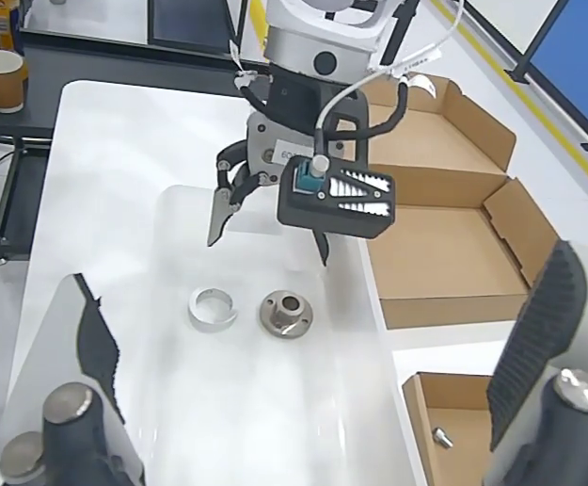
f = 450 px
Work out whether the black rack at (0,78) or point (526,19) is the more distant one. The farther one is point (526,19).
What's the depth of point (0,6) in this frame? Close to 79.5cm.
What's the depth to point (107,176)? Around 52.7cm.
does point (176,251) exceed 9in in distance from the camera Yes.
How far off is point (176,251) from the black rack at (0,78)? roughly 57.7cm
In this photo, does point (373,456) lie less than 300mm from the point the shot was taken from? No.
